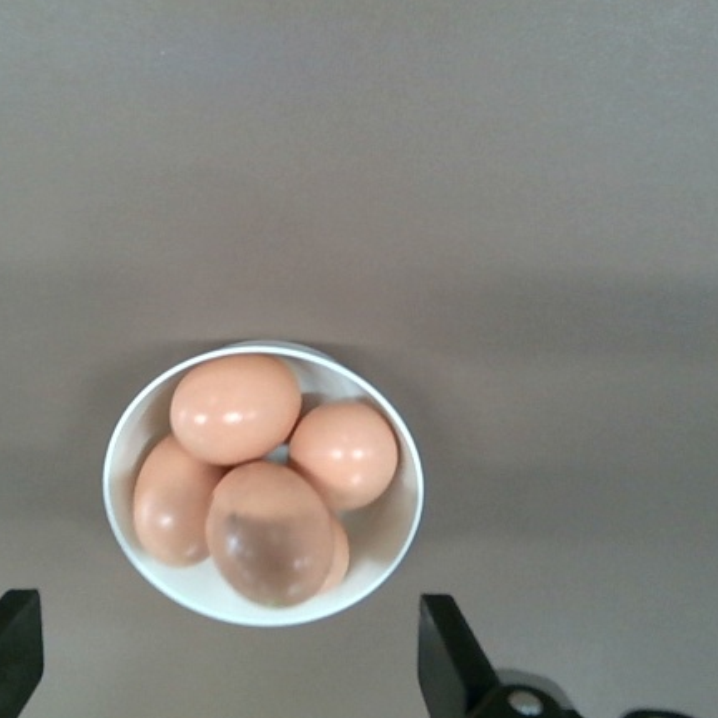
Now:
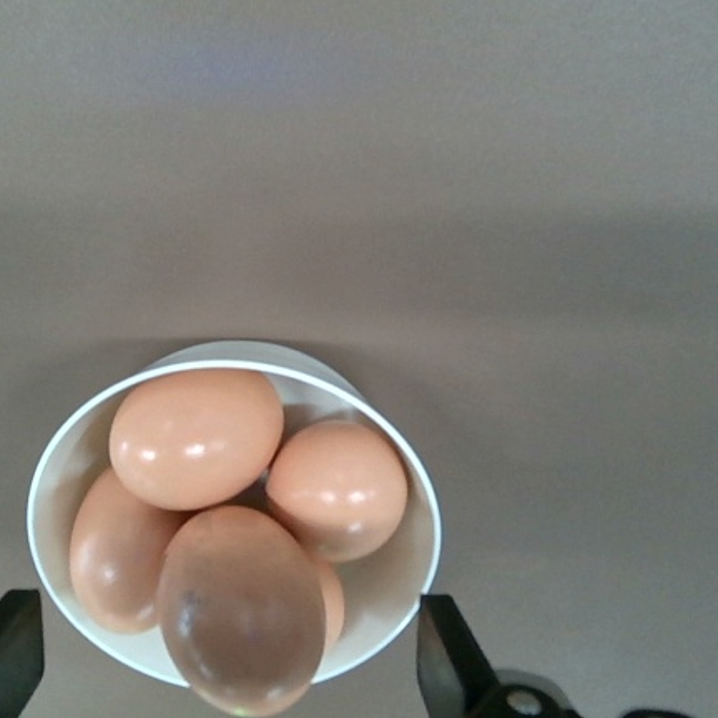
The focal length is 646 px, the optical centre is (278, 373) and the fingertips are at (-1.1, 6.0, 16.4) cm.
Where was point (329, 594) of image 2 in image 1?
[336, 538]
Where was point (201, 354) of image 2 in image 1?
[239, 345]
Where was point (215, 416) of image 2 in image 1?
[249, 391]
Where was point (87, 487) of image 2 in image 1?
[146, 455]
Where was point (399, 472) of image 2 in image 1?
[392, 439]
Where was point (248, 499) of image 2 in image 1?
[274, 458]
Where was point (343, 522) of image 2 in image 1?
[347, 474]
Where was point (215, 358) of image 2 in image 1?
[249, 345]
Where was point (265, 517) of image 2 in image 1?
[287, 470]
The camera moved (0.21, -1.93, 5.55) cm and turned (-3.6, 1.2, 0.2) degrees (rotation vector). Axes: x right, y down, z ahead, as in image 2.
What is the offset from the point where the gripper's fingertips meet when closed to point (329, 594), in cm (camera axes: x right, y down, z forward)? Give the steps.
Same point in image 1: (336, 538)
Lens distortion: small
Corrected for the turn = (336, 538) rotated by (3.6, -1.2, -0.2) degrees = (322, 495)
Parallax in y = 495 - 594 = -99 px
Pixels from centre = 495 - 373 = 122 px
Depth = (focal length · move down - pixels from centre · move ahead) / parallax = (646 · (-1.93) - 122 · 5.55) / (-99) = (-1246.78 - 677.1) / (-99) = -1923.88 / (-99) = 19.4 cm
Right of the camera = (x - centre x) · depth / focal length = (329 - 278) · 19.4 / 646 = 1.5 cm
Down from the camera = (y - centre y) · depth / focal length = (594 - 373) · 19.4 / 646 = 6.6 cm
Offset = (right, down, depth) - fingertips = (1.5, 6.6, 19.4) - (-1.1, 6.0, 16.4) = (2.6, 0.6, 3.0) cm
Would the fingertips close on that exact spot? no
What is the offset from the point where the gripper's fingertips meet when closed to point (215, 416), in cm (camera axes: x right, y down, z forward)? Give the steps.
Same point in image 1: (249, 391)
Lens distortion: small
Corrected for the turn = (249, 391) rotated by (3.6, -1.2, -0.2) degrees = (235, 351)
Parallax in y = 351 - 416 = -65 px
Pixels from centre = 351 - 373 = -22 px
Depth = (focal length · move down - pixels from centre · move ahead) / parallax = (646 · (-1.93) - (-22) · 5.55) / (-65) = (-1246.78 - (-122.1)) / (-65) = -1124.68 / (-65) = 17.3 cm
Right of the camera = (x - centre x) · depth / focal length = (215 - 278) · 17.3 / 646 = -1.7 cm
Down from the camera = (y - centre y) · depth / focal length = (416 - 373) · 17.3 / 646 = 1.2 cm
Offset = (right, down, depth) - fingertips = (-1.7, 1.2, 17.3) - (-1.1, 6.0, 16.4) = (-0.6, -4.8, 0.9) cm
Would the fingertips close on that exact spot? no
